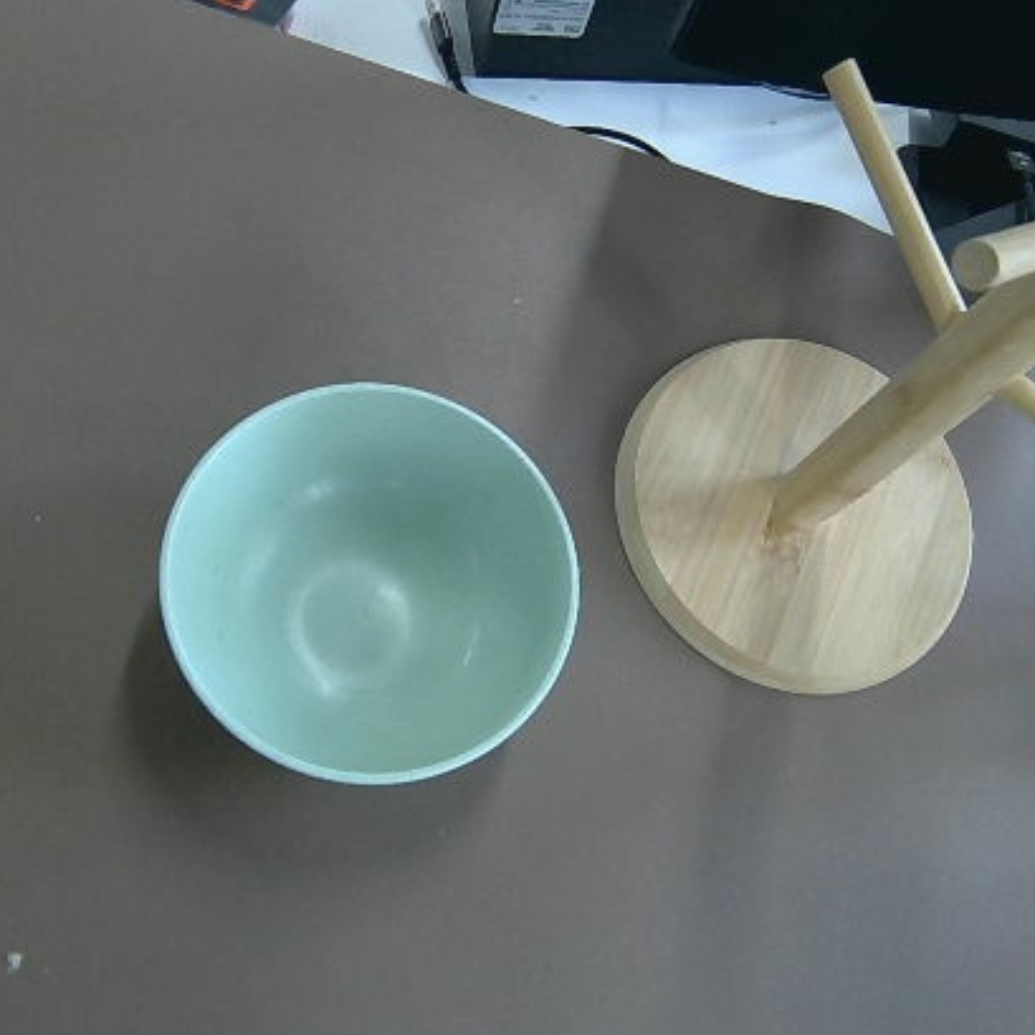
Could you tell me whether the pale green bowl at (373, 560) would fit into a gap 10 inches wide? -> yes
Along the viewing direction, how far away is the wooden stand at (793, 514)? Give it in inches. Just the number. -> 17.8
